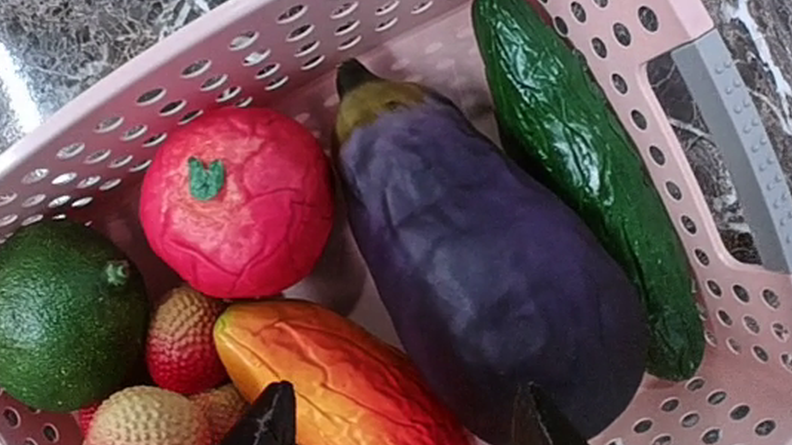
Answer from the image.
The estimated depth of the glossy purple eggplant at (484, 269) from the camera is 13cm.
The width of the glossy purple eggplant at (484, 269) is 6cm.
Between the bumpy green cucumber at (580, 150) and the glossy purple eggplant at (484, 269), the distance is 6cm.
